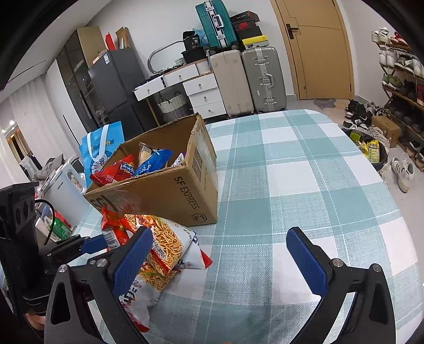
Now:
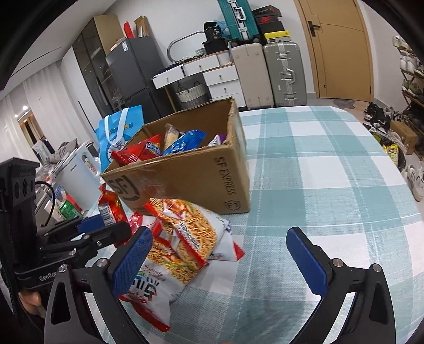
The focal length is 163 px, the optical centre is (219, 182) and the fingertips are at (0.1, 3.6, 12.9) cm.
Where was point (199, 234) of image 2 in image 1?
[166, 245]
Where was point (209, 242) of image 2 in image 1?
[174, 252]
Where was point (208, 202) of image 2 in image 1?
[176, 216]
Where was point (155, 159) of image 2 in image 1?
[126, 180]
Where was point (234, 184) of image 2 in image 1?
[195, 199]
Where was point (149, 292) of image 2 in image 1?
[128, 298]
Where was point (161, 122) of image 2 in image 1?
[135, 140]
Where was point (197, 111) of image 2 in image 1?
[167, 129]
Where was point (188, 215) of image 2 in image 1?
[157, 229]
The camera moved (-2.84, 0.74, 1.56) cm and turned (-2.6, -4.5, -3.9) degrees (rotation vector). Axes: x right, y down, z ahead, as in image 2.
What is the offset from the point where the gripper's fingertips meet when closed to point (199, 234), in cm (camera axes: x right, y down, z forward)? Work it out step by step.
Same point in image 1: (166, 245)
Lens distortion: too large to triangulate
Estimated depth ≈ 13.3 cm
Right of the camera ≈ -1.7 cm
Down from the camera ≈ 4.4 cm
From the fingertips = (right, down, depth) - fingertips = (-1.7, 4.4, 13.3) - (0.1, 3.6, 12.9) = (-1.8, 0.8, 0.4) cm
Would the fingertips close on that exact spot? yes
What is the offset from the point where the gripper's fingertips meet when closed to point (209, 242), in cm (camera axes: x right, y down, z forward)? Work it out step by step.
Same point in image 1: (174, 252)
Lens distortion: too large to triangulate
Estimated depth ≈ 13.4 cm
Right of the camera ≈ -0.9 cm
Down from the camera ≈ 5.2 cm
From the fingertips = (right, down, depth) - fingertips = (-0.9, 5.2, 13.4) - (0.1, 3.6, 12.9) = (-1.0, 1.6, 0.5) cm
Would the fingertips close on that exact spot? maybe
